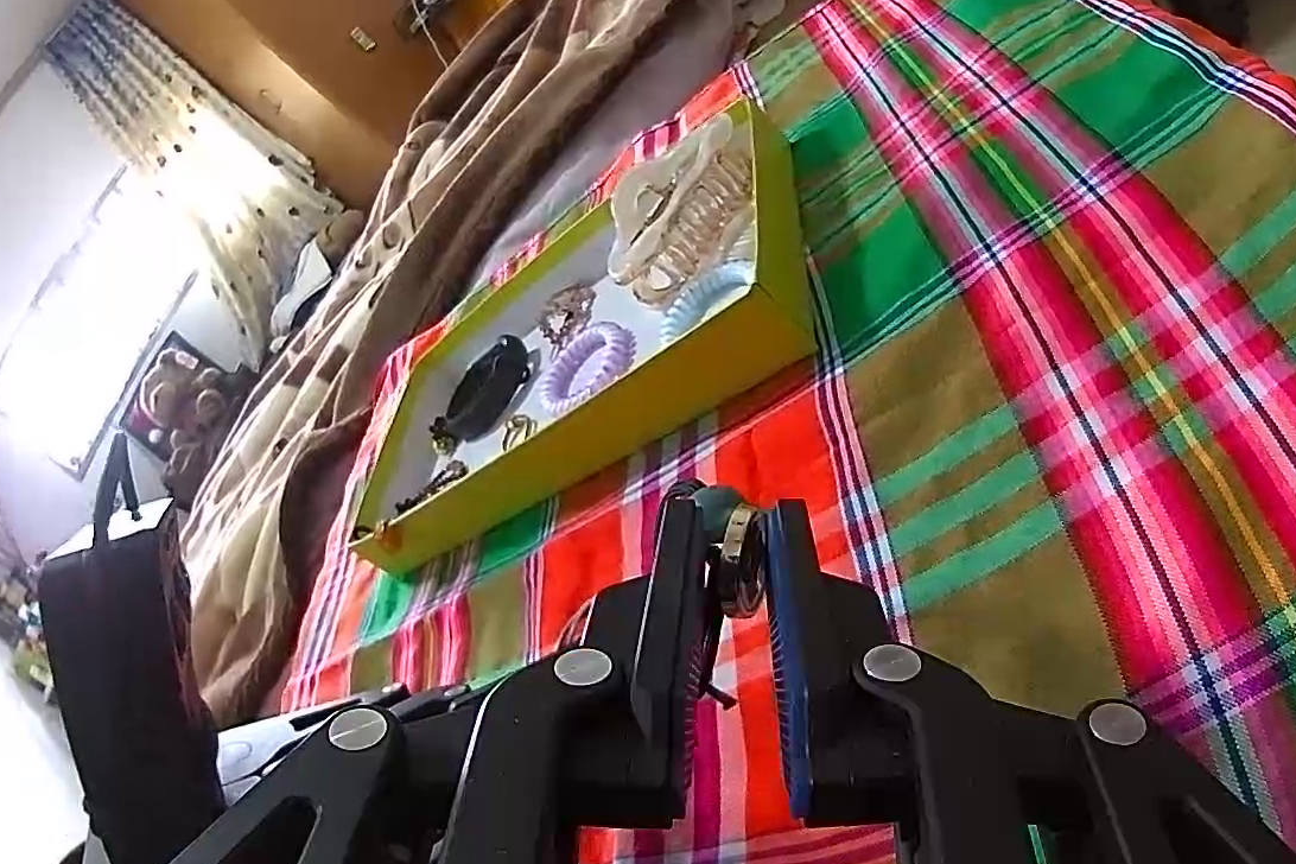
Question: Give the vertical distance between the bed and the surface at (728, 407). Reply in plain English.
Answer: Its height is 0.0 cm.

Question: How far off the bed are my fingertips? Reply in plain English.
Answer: The drop is 5.8 cm.

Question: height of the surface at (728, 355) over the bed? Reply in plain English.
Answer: Its height is 1.7 cm.

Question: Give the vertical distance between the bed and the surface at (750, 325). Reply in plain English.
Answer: Its height is 2.2 cm.

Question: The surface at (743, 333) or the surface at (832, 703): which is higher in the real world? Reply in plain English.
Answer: It's the surface at (832, 703).

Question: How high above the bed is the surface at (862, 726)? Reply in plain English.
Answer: It's 7.8 cm up.

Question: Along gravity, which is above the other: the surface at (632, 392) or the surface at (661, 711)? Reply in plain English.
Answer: It's the surface at (661, 711).

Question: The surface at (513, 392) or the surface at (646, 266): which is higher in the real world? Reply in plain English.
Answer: The surface at (646, 266) is higher.

